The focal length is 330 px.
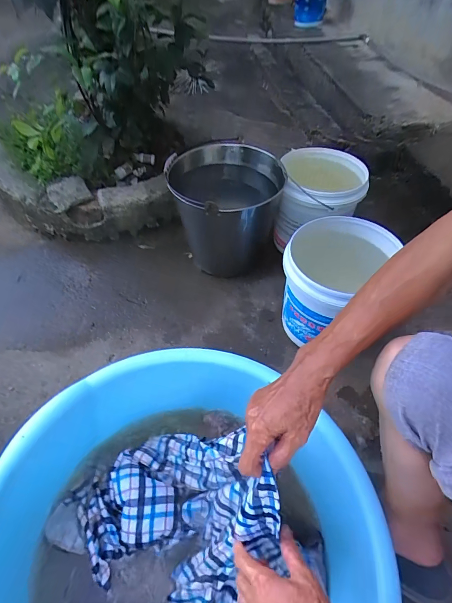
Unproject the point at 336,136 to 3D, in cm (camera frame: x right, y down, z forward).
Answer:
(55.5, -82.3, 164.7)

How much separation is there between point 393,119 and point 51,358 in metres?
1.94

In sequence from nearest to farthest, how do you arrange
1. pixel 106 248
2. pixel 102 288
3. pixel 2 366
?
pixel 2 366 → pixel 102 288 → pixel 106 248

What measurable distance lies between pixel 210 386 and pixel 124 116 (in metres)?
0.82

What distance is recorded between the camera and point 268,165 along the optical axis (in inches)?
39.72

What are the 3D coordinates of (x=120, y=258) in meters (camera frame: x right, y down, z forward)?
(-0.348, -0.140, 1.087)

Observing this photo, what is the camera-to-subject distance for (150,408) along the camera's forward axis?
0.67 metres

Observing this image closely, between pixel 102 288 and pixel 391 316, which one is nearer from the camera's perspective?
pixel 391 316

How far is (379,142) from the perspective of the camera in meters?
1.62

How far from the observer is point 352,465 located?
53.4 centimetres

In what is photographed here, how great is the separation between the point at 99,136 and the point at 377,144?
4.246 feet

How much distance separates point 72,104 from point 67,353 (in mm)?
785

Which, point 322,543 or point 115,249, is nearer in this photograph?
point 322,543

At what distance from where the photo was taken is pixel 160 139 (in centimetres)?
123.8

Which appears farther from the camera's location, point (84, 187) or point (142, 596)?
point (84, 187)

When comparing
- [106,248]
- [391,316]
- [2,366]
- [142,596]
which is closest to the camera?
[391,316]

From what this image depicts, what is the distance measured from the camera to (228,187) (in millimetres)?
1042

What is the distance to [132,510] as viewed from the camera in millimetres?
536

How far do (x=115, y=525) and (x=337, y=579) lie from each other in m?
0.36

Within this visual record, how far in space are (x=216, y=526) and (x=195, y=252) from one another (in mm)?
759

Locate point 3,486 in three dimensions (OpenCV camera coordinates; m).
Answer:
(-0.340, 0.282, 0.504)

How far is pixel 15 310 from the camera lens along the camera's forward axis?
0.94 metres

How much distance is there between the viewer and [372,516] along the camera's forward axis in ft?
1.61
